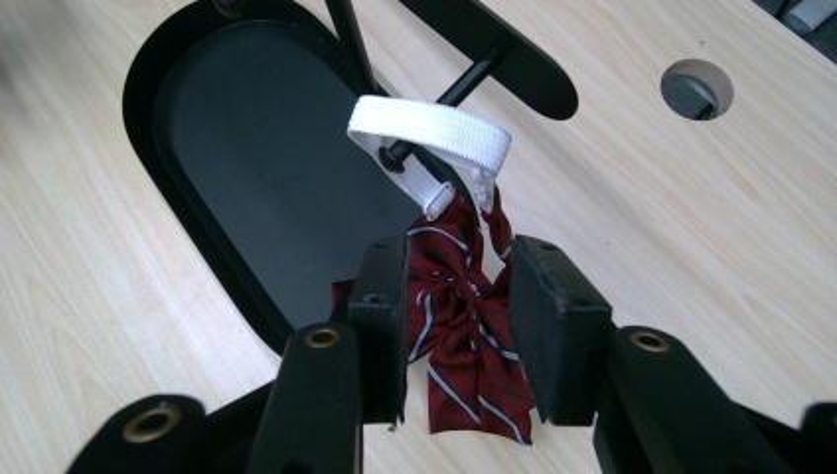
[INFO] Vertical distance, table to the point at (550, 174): 0 millimeters
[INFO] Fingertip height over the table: 168 millimeters
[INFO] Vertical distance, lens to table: 279 millimeters
